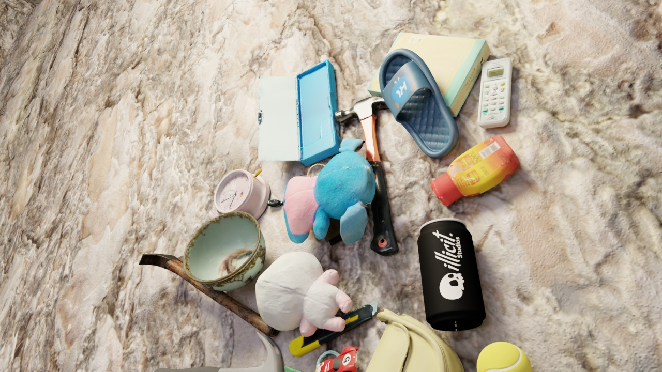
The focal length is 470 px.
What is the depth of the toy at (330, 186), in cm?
83.0
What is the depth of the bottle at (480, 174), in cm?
74.8
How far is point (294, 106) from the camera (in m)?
0.991
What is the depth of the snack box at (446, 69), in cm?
89.4
